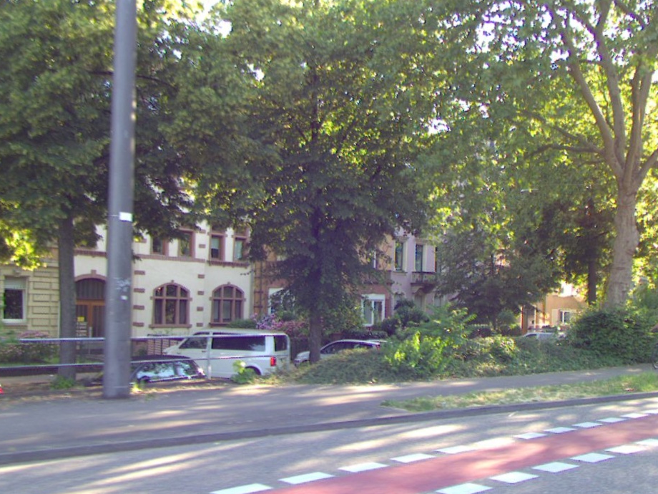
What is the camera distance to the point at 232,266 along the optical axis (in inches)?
1603

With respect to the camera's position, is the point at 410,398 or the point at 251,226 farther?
the point at 251,226

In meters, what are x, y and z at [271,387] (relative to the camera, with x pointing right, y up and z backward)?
(-1.03, -2.39, -12.39)

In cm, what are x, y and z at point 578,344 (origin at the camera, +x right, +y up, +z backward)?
(675, -255, -1949)

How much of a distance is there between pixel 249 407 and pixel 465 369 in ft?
22.7

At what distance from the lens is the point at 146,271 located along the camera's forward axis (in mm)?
36269

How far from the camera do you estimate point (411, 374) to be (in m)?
14.5

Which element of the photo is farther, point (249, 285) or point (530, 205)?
point (249, 285)

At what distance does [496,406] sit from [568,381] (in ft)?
12.5

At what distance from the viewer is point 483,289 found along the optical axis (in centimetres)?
3472

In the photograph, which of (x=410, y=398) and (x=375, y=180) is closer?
(x=410, y=398)

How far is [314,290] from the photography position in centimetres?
2638

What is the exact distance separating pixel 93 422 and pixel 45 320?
1040 inches

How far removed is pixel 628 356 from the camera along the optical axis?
772 inches

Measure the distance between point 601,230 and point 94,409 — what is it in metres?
39.2

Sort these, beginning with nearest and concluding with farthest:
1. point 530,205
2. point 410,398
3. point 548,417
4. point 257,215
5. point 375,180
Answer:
point 548,417, point 410,398, point 257,215, point 375,180, point 530,205

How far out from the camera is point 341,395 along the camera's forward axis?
11.5 meters

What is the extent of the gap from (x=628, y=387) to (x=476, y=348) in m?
3.81

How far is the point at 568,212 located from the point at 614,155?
19.7m

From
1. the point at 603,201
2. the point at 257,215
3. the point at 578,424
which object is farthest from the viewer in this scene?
the point at 603,201

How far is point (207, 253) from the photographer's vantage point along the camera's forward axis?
130 ft

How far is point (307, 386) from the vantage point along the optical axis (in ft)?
42.0

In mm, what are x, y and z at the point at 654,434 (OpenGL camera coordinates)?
(3987, -2225, -8794)
